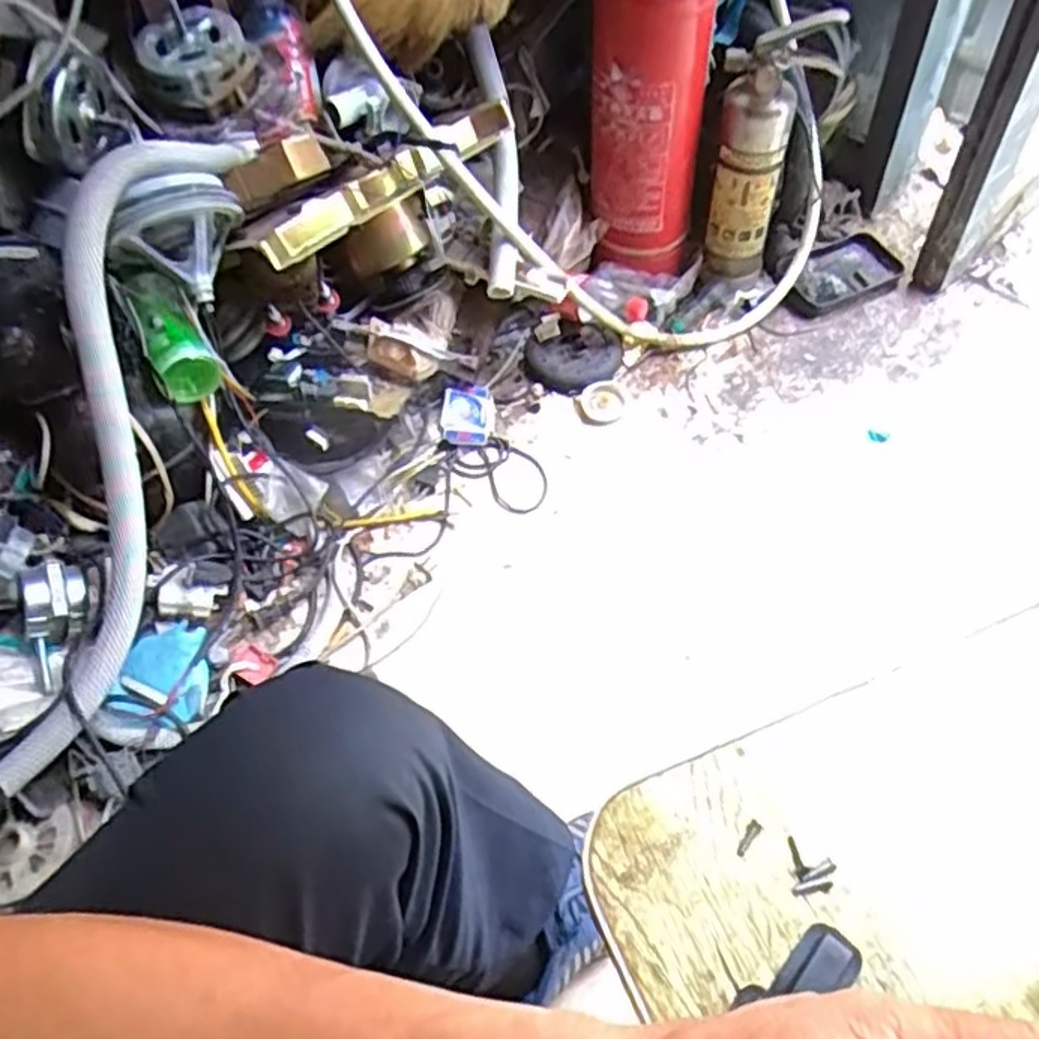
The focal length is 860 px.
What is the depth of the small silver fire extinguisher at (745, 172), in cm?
113.9
